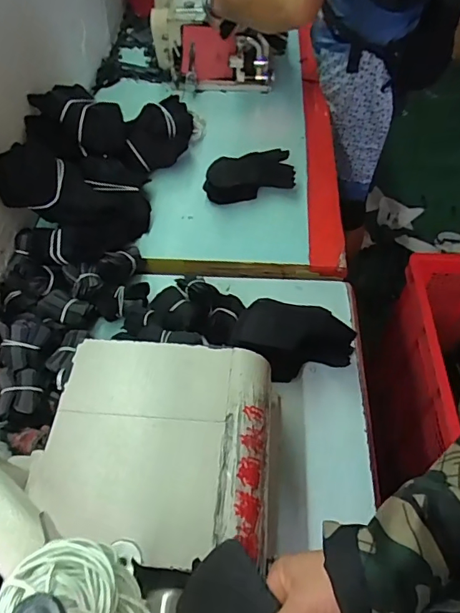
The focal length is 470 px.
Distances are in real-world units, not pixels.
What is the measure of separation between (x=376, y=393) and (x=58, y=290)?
0.823 m

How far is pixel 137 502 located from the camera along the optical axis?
42.8cm

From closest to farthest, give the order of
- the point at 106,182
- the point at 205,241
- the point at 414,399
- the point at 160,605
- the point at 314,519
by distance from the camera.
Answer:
the point at 160,605 < the point at 314,519 < the point at 106,182 < the point at 205,241 < the point at 414,399

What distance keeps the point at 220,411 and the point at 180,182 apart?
52.5 centimetres

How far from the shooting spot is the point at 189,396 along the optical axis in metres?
0.489

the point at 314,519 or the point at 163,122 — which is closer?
the point at 314,519

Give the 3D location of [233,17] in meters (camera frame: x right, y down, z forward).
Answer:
(0.006, -0.558, 0.899)

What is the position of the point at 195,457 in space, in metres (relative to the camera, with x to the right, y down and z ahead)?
(-0.033, 0.146, 0.454)

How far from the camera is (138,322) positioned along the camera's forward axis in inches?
26.41

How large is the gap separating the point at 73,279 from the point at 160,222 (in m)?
0.194

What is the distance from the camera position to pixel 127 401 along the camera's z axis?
487 mm

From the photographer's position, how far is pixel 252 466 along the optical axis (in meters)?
0.454

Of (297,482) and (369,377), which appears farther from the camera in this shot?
(369,377)

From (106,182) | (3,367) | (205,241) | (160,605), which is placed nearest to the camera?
(160,605)

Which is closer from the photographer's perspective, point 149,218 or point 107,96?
point 149,218

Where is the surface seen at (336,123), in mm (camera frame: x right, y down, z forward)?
(239, -412, 1061)

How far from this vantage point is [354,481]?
1.913ft

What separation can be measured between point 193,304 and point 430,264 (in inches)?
27.47

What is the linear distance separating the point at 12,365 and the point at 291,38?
847mm

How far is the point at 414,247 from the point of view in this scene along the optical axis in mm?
1846

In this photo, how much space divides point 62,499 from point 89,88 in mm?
990

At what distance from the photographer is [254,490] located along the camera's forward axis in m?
0.443

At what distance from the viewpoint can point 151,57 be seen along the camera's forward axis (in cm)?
119.0
